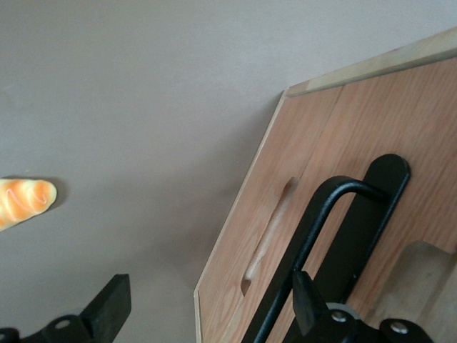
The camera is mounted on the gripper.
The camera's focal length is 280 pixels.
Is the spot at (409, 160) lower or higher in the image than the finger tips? The spot at (409, 160) is higher in the image.
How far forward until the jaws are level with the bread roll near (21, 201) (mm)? I'd say 165mm.
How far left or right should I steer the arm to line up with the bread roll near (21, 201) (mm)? For the bread roll near (21, 201): 234mm to the left.
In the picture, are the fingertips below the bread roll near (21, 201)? Yes.
